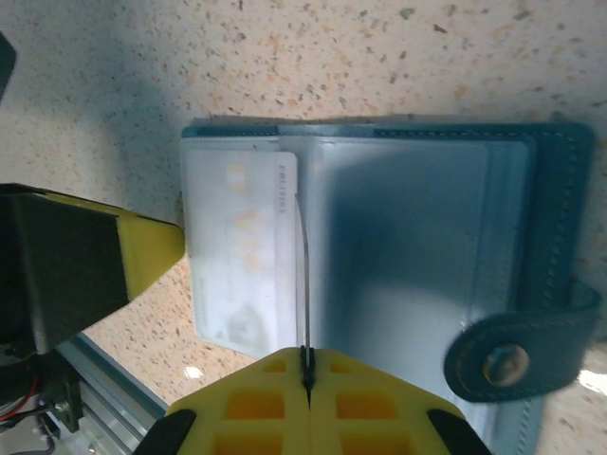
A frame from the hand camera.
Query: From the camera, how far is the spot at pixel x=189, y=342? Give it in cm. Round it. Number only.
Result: 22
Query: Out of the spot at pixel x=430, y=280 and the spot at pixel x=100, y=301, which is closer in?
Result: spot at pixel x=430, y=280
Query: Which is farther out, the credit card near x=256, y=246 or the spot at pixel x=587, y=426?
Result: credit card near x=256, y=246
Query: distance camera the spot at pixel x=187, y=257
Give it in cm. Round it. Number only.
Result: 20
